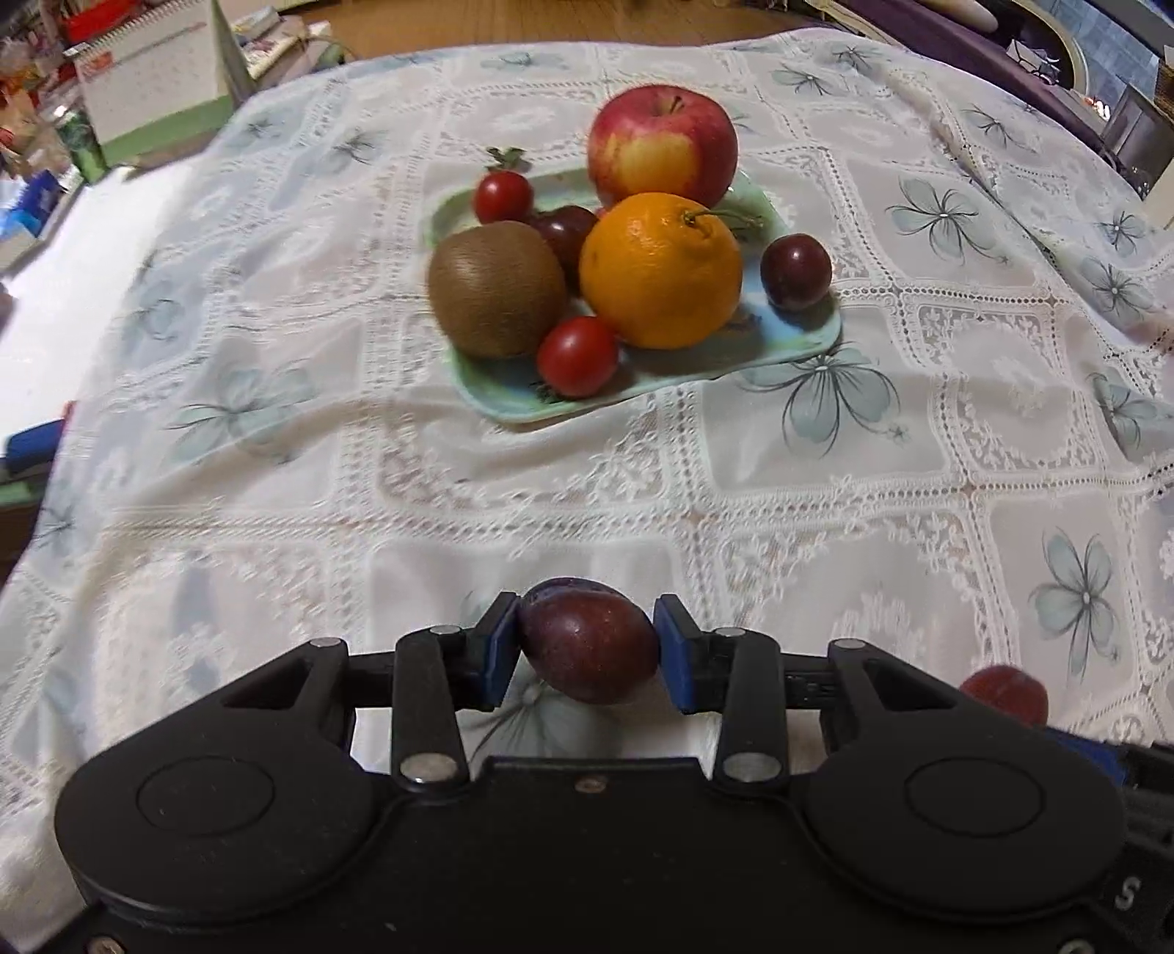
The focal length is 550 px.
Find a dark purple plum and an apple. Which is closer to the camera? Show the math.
Dark purple plum: at (587, 638), depth ≈ 12.6 cm
Apple: at (660, 147), depth ≈ 21.0 cm
Comparison: 12.6 < 21.0
Closer to the camera: dark purple plum
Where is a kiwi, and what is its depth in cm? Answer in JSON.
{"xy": [495, 287], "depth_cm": 20.4}
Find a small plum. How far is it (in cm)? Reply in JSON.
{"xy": [795, 271], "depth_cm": 23.3}
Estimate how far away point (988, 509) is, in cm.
20.5
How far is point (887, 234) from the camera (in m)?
0.271
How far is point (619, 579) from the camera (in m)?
0.199
